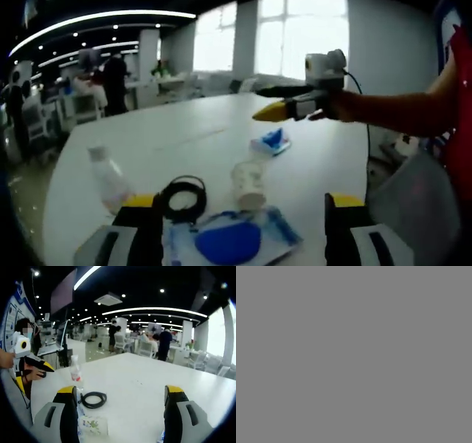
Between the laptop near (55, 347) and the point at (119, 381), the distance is 0.66 meters.
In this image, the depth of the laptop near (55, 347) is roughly 0.56 meters.
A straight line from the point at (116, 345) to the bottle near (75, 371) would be 2.84 meters long.
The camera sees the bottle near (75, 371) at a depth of 0.29 meters.
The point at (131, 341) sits 3.64 meters from the camera.
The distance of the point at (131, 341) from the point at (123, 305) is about 2.11 meters.
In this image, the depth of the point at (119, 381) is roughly 0.44 meters.
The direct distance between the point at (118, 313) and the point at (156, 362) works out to 4.75 meters.
